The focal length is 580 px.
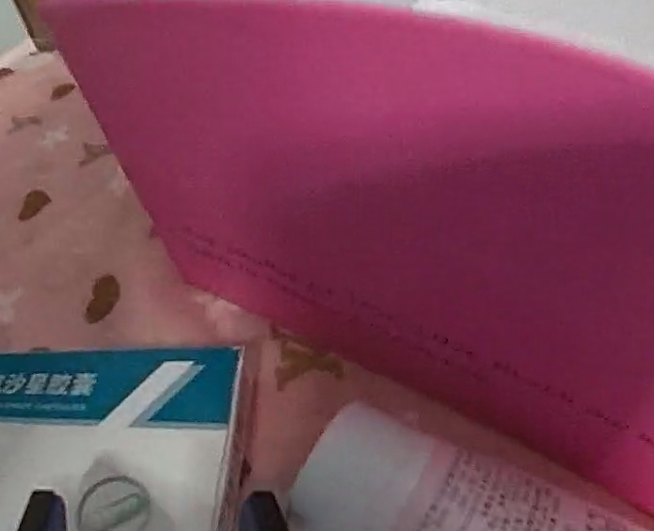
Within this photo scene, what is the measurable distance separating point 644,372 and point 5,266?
8.74 inches

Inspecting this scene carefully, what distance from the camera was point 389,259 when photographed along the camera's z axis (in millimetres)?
121

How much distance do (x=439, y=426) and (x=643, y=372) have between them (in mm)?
63

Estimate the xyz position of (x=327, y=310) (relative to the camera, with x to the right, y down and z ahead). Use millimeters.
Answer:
(0, 12, 151)

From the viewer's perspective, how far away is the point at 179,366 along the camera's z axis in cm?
14.4

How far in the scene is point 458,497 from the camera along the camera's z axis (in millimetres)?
103

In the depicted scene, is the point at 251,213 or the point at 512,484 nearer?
the point at 512,484

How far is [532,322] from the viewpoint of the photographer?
4.27 inches

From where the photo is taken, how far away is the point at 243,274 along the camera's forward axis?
0.537ft

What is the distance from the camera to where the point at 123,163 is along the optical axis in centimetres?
15.3

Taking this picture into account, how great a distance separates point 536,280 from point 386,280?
0.037 metres

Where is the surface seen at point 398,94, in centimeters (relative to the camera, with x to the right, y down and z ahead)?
(1.2, -2.7, 8.9)

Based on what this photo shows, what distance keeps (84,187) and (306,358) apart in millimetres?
137

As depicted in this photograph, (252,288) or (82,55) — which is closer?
(82,55)

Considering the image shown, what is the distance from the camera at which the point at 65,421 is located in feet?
0.442

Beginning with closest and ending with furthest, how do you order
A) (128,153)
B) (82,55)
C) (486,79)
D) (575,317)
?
(486,79) → (575,317) → (82,55) → (128,153)

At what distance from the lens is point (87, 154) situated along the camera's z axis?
0.257 m
